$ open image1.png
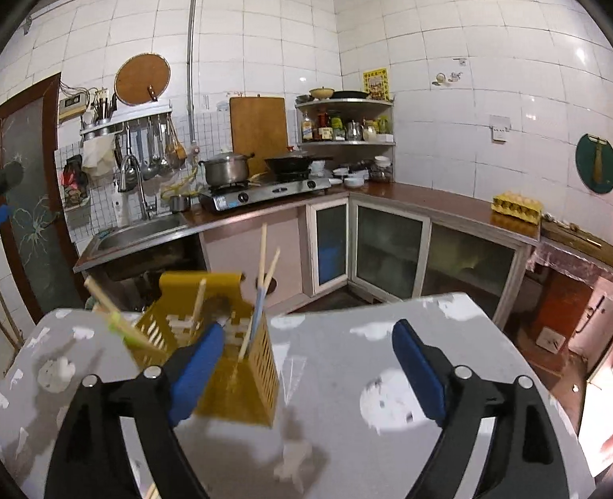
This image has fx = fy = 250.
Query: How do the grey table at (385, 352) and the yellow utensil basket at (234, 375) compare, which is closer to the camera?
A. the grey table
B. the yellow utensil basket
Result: B
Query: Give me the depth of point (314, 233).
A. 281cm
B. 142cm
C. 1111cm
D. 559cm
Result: B
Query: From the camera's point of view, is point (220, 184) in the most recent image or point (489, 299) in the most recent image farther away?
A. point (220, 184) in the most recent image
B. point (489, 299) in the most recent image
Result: A
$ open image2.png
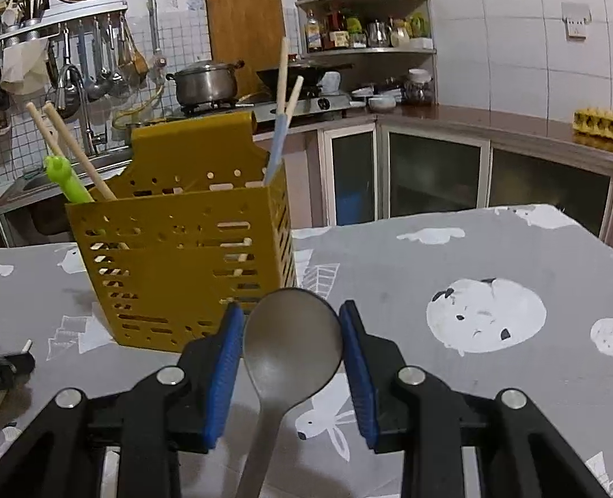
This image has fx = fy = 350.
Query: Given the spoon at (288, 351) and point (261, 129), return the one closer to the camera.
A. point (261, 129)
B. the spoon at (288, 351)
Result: B
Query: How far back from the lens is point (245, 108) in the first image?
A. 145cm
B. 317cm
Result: A
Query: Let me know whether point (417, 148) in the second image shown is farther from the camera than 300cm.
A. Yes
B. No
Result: B
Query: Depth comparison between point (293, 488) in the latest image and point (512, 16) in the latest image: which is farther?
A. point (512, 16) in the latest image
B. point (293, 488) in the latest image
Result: A
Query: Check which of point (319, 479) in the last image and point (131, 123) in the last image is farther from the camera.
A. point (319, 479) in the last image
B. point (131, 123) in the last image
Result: B
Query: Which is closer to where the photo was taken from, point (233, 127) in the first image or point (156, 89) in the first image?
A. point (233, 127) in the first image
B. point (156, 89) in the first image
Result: B
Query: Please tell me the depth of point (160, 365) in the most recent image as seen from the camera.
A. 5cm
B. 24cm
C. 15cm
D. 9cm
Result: B
